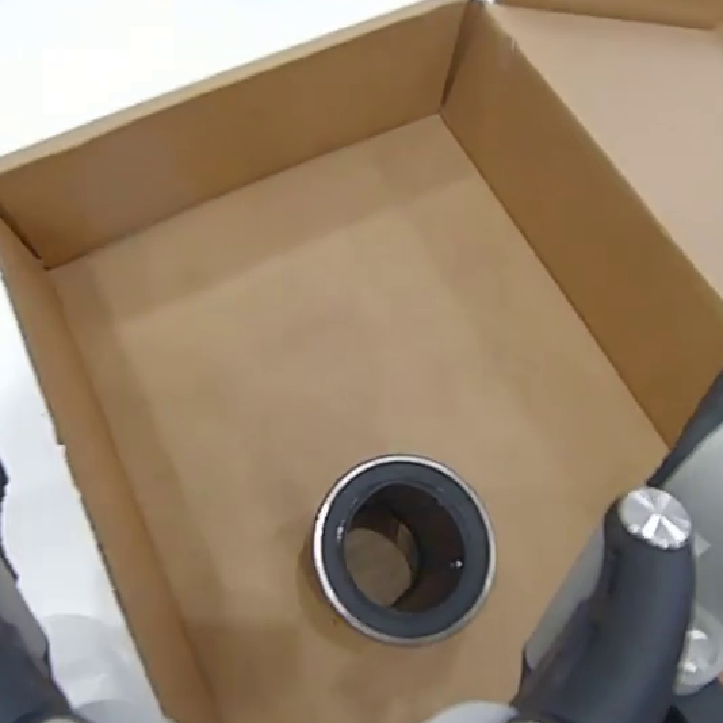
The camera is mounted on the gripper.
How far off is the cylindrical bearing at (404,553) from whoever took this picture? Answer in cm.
About 23.5 centimeters
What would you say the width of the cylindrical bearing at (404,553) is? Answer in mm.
About 50 millimeters
